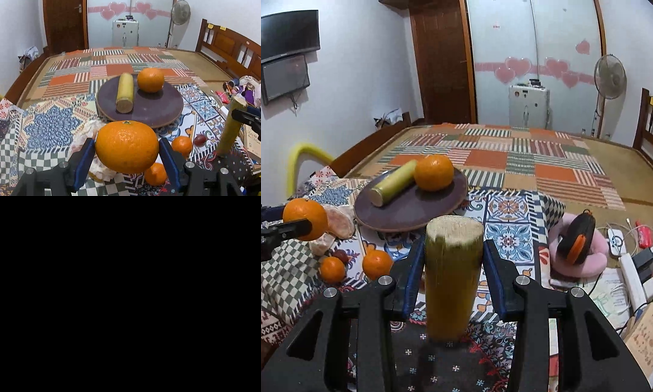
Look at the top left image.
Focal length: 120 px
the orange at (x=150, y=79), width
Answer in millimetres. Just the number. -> 68
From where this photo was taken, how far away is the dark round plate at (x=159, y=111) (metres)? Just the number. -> 0.263
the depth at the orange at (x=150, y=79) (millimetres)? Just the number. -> 276
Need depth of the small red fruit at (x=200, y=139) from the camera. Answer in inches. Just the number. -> 8.1
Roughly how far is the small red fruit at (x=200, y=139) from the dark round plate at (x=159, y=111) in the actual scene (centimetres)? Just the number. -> 10.6
